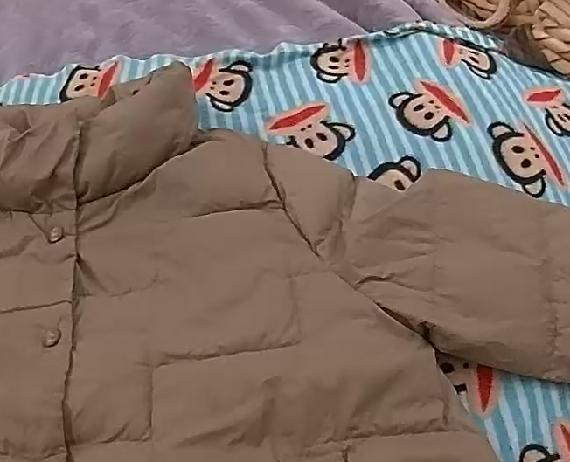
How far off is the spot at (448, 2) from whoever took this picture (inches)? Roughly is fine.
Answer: 26 inches
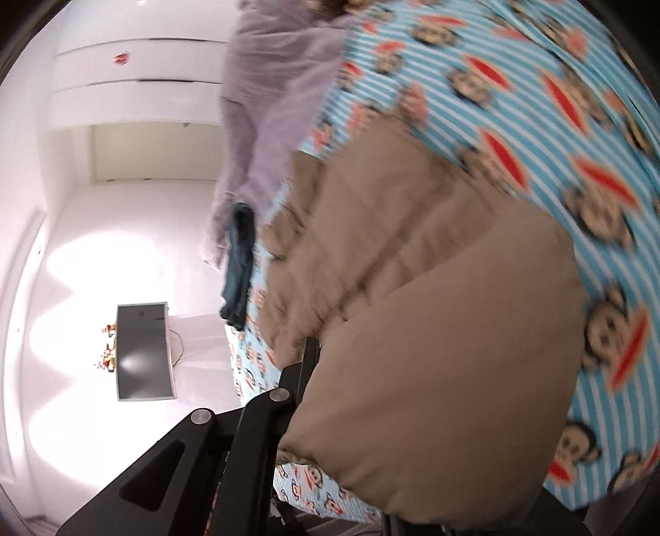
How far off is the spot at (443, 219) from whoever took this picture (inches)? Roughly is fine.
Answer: 9 inches
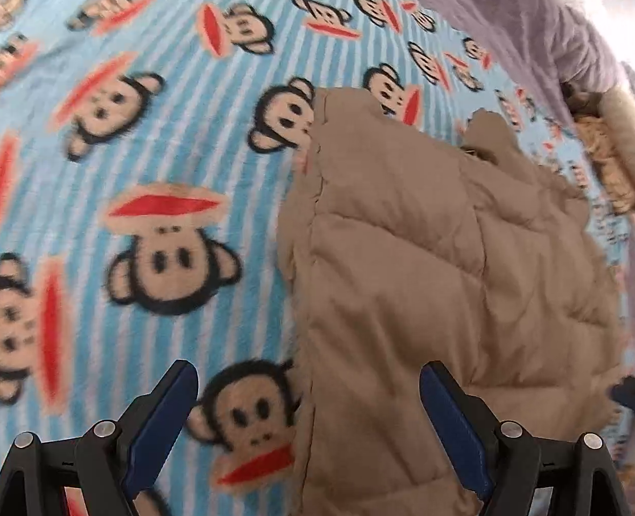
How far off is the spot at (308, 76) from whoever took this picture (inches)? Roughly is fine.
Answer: 9 inches
